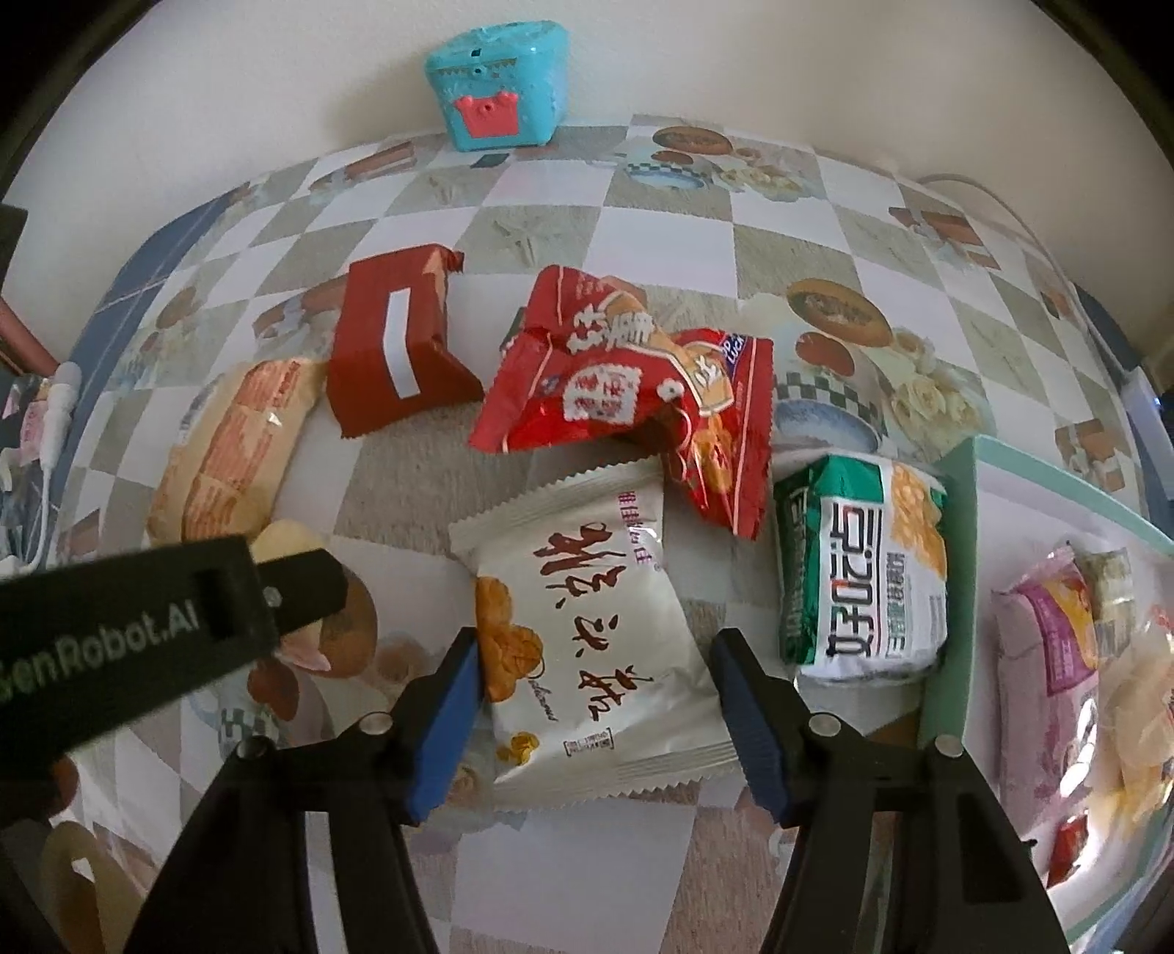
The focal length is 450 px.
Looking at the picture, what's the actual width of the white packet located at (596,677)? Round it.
approx. 5 cm
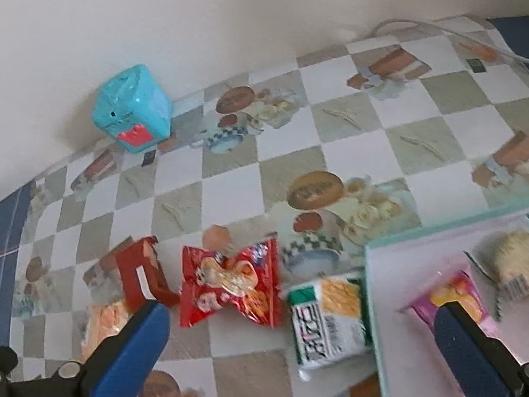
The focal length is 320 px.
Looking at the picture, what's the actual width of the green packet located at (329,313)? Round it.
approx. 5 cm
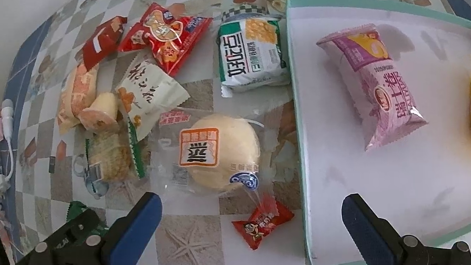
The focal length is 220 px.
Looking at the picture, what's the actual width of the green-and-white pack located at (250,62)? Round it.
approx. 5 cm
